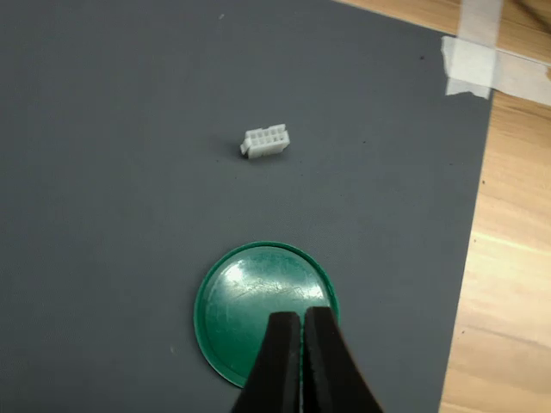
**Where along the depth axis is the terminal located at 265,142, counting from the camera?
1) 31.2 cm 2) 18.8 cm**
1)

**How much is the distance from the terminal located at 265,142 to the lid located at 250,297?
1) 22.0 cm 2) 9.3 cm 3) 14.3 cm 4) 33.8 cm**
2)

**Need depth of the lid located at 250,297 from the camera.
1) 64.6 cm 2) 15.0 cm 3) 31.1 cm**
3)

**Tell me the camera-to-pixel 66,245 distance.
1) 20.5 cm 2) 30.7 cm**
2)

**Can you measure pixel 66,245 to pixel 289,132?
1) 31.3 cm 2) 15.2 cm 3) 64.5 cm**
2)

